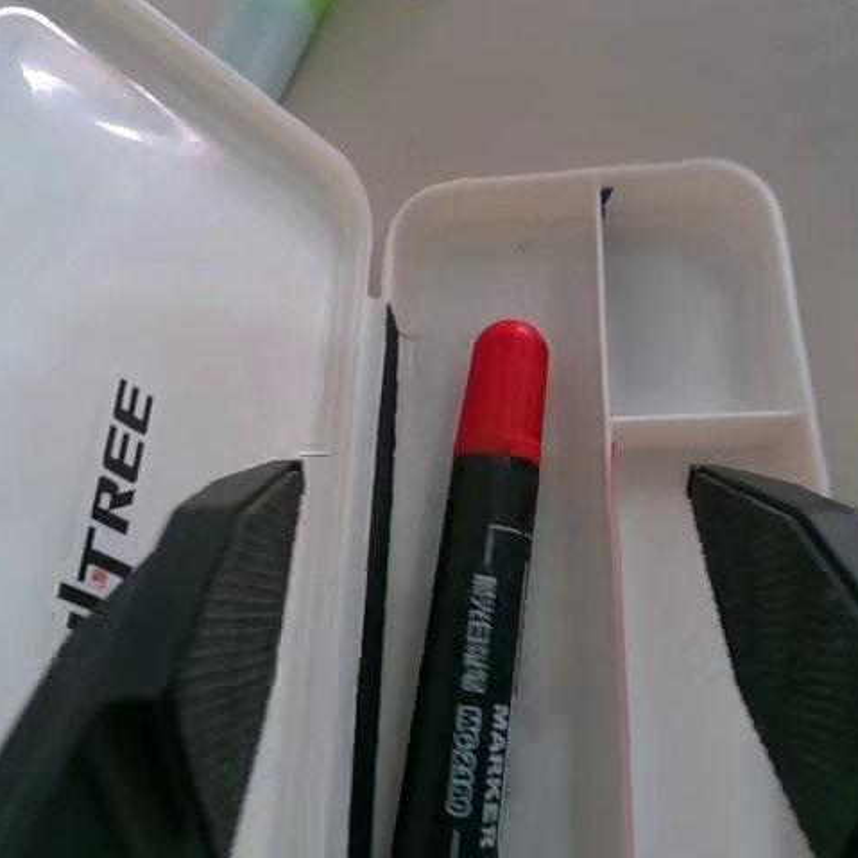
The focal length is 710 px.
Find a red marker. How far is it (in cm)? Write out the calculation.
Position in the image: (450, 803)
Edges: (434, 586), (523, 598)
Apparent size = sqrt((523 - 434)**2 + (598 - 586)**2) = 90 px
Real size ~ 1.8 cm
Distance = focal length * real size / apparent size = 710 * 1.8 / 90 = 14.2 cm
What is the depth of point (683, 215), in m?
0.176
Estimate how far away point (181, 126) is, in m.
0.133
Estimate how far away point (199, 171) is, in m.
0.132
